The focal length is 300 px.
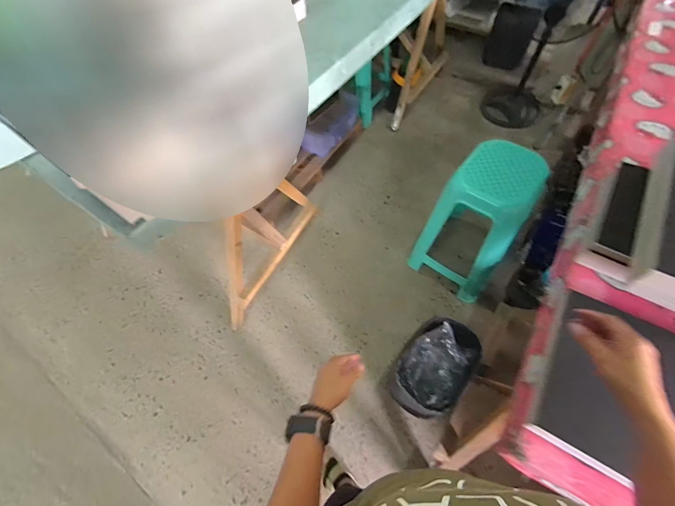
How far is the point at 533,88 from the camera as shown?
2088mm

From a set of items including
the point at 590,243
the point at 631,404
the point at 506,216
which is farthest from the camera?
the point at 506,216

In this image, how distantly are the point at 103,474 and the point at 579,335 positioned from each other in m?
1.647

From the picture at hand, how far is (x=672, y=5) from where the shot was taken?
110.7 cm

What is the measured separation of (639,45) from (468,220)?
0.828 metres

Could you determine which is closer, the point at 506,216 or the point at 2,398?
the point at 506,216

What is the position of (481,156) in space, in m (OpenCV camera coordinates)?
(0.529, -0.354, 1.105)

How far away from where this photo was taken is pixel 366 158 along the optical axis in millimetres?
1960

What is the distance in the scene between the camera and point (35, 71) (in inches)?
24.44

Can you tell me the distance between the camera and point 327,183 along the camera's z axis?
186.6 cm

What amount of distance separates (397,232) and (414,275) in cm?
25.9

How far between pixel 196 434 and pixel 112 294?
87.2 centimetres

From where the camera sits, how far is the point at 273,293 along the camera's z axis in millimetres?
1510

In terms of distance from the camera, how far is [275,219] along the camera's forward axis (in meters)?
1.679

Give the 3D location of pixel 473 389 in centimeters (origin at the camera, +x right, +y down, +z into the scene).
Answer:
(46.1, 46.3, 101.9)

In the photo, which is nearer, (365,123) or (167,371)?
(167,371)

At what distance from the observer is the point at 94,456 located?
1211mm

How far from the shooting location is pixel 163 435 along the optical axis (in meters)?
1.225

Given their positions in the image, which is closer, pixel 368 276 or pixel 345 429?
pixel 345 429

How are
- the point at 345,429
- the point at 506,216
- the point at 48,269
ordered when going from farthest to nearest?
the point at 48,269, the point at 345,429, the point at 506,216

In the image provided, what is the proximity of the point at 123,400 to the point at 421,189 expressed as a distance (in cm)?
181.2

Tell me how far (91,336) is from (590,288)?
1.915 m

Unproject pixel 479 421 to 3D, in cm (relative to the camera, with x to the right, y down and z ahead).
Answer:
(46.4, 55.2, 98.3)
